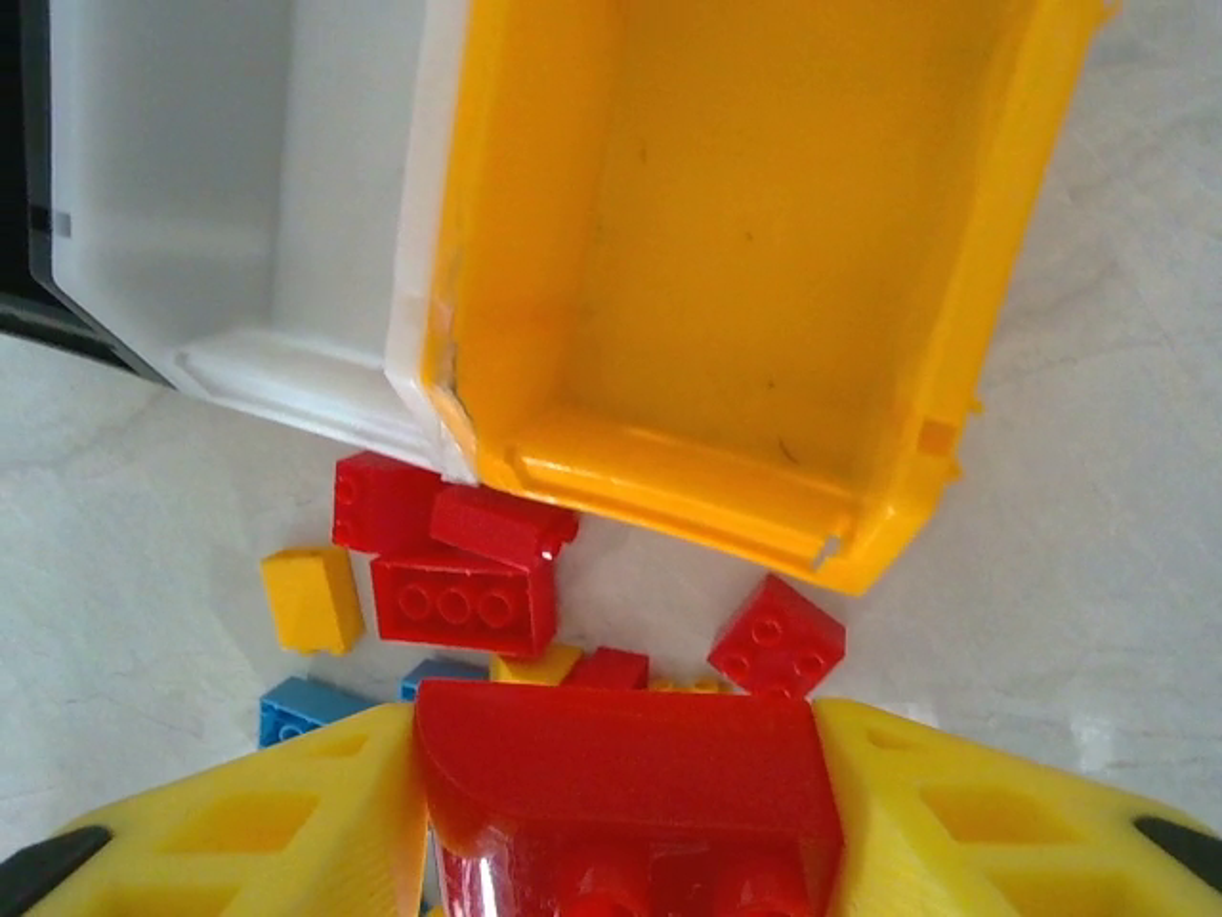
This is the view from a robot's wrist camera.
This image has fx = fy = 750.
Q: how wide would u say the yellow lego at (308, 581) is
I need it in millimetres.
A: 35 mm
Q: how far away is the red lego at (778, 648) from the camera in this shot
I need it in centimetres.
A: 23.1 cm
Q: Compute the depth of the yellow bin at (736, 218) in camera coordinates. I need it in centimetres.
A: 22.4 cm
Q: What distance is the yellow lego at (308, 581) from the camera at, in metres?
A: 0.291 m
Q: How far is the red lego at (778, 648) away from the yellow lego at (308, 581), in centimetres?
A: 17.9 cm
